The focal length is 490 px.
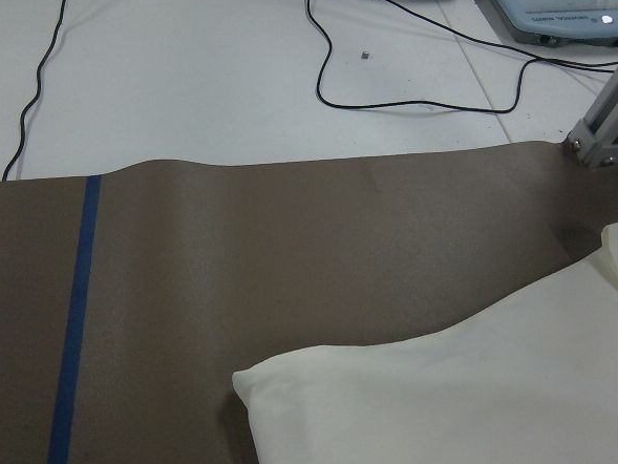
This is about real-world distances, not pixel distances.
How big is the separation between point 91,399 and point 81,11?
57.9cm

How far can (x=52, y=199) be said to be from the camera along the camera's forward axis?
1.110ft

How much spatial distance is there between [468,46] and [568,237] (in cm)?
40.6

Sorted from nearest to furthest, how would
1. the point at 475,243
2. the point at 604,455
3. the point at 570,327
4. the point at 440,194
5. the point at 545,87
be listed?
the point at 604,455, the point at 570,327, the point at 475,243, the point at 440,194, the point at 545,87

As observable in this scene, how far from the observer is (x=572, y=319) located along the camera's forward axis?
30.6cm

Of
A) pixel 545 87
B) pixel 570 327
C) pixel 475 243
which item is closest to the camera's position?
pixel 570 327

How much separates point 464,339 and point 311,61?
1.452 feet

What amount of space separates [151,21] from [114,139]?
219 mm

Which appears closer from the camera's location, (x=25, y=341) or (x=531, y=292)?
(x=25, y=341)

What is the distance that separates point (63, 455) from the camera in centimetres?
24.6

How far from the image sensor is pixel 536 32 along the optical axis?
0.65m

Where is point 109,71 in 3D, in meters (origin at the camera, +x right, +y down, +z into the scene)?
(-0.238, -0.191, 0.586)

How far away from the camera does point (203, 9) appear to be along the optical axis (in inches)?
26.50

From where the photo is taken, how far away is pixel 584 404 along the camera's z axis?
27.5cm

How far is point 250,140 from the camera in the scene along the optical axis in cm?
53.6

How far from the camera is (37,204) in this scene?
1.100 feet

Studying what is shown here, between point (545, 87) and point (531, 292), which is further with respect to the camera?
point (545, 87)

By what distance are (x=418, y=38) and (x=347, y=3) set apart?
4.68 inches

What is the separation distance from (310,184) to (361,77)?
0.997ft

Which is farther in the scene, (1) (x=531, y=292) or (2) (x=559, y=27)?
(2) (x=559, y=27)

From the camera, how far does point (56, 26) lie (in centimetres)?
63.0

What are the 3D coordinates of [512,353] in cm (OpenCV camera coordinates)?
(12.2, 7.3, 29.1)

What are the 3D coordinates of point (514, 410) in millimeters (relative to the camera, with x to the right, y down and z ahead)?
(115, 100, 271)
